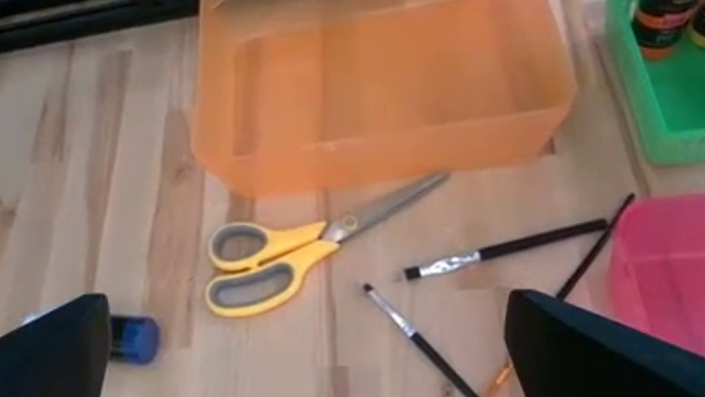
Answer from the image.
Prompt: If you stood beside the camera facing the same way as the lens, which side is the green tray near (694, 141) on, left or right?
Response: right

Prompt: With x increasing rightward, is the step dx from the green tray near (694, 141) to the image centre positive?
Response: no

